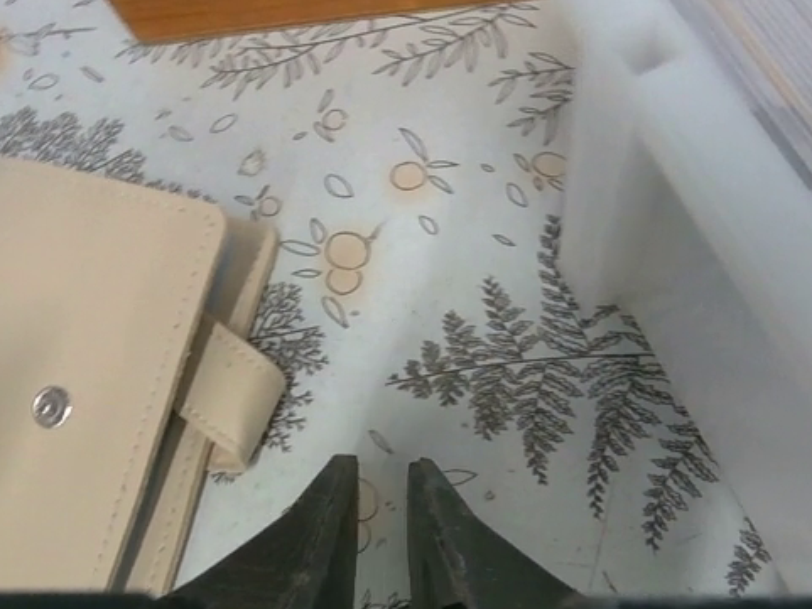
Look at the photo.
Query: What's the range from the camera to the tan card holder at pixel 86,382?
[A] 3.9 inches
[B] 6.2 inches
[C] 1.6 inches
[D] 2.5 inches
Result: B
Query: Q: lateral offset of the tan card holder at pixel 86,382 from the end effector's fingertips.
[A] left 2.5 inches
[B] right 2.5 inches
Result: A
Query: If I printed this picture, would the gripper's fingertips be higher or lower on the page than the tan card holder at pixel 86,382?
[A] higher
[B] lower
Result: B
